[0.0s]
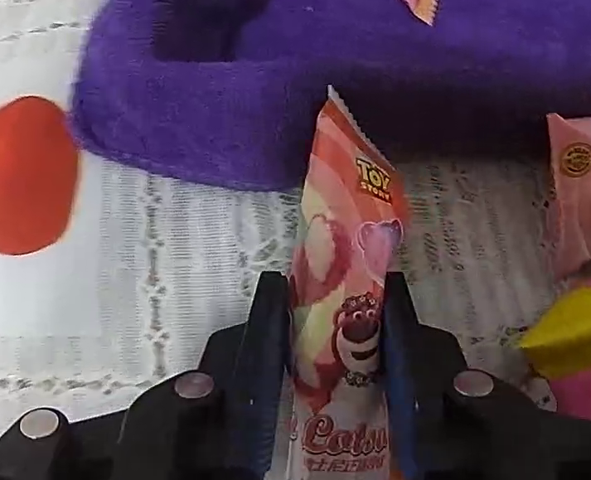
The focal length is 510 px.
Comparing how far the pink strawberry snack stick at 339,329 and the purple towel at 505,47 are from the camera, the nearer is the pink strawberry snack stick.
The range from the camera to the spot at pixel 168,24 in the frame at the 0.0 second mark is 4.8 in.
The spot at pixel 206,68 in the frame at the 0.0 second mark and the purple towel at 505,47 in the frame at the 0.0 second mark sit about 4.8 in from each other.
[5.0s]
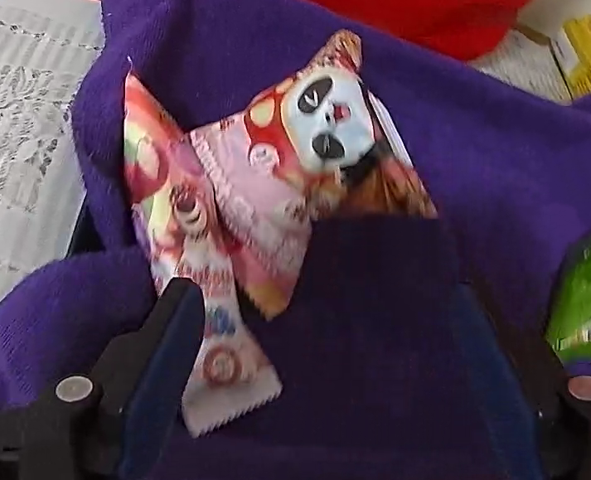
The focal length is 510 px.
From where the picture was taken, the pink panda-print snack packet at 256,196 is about 6.8 in away.
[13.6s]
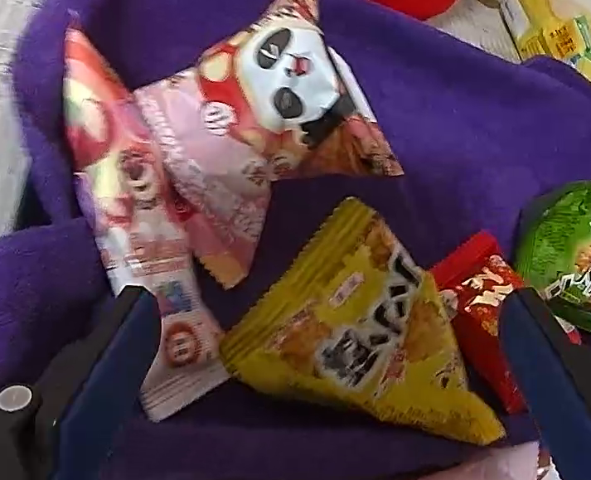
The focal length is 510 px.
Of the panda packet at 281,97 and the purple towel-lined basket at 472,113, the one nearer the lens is the panda packet.
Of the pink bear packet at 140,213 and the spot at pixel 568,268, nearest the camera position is the pink bear packet at 140,213.
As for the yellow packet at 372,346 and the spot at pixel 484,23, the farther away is the spot at pixel 484,23.
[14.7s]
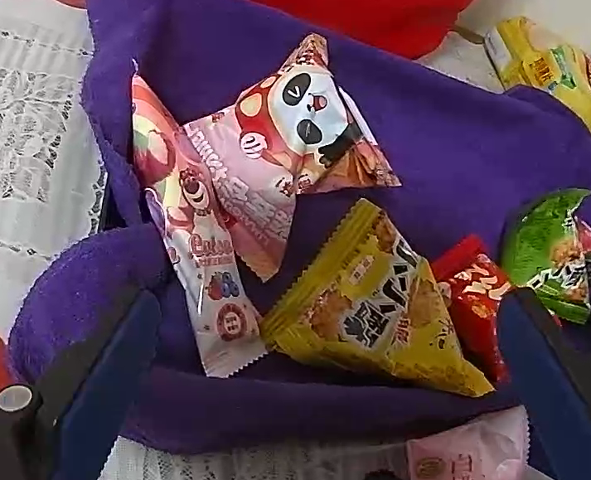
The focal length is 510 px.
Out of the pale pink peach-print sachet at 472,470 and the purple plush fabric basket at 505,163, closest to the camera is the pale pink peach-print sachet.
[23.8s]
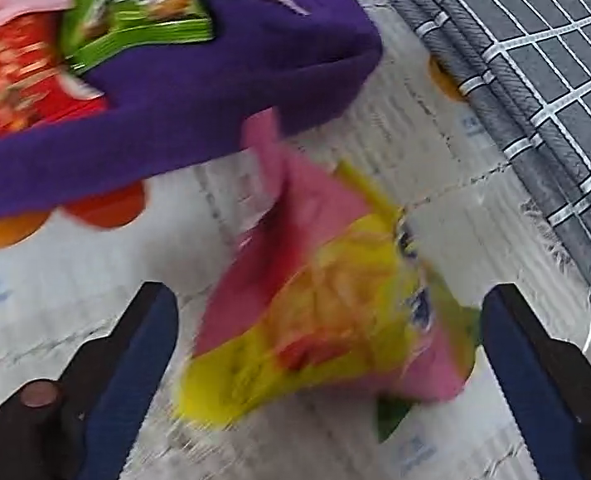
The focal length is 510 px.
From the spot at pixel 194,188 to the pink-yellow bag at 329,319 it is 3.5 in.
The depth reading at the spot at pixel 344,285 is 5.7 in.
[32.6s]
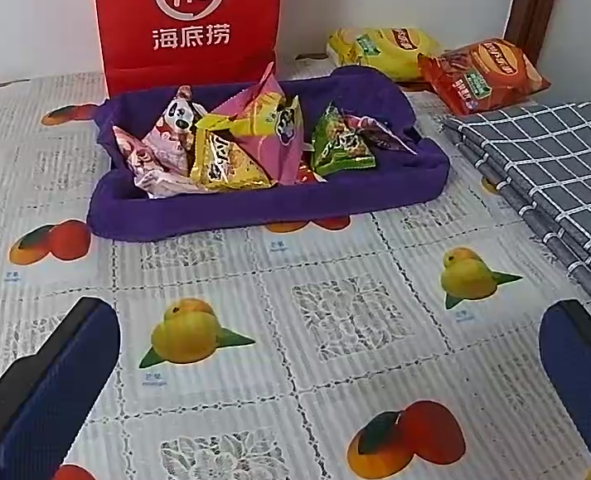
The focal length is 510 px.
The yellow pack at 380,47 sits 26.3 in from the camera.
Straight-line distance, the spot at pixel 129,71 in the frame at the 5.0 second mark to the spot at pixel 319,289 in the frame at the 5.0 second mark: 4.3 in.
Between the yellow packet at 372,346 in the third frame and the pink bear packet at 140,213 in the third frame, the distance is 2.9 in.
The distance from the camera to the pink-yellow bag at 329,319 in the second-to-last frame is 5.7 in.
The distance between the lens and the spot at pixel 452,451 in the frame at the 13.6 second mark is 5.7 in.
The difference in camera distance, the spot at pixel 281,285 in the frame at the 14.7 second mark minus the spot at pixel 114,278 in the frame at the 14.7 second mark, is 2.5 in.
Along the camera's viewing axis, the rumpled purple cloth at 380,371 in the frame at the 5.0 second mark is 7.5 in out.
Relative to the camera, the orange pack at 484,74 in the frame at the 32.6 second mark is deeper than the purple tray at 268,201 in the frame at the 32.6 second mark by 7.0 in.
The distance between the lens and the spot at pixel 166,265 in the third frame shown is 5.7 in.
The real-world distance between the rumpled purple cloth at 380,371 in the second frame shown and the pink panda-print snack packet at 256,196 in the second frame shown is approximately 3.2 in.
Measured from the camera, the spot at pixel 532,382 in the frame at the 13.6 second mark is 3.6 in away.
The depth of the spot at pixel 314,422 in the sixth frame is 13.1 in.
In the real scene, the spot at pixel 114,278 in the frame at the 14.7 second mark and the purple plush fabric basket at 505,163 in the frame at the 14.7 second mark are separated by 11.0 in, point to point.
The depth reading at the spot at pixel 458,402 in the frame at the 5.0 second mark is 7.7 in.
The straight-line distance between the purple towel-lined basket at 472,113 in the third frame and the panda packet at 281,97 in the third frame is 6.6 in.
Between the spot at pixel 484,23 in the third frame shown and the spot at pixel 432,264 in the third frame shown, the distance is 10.1 in.
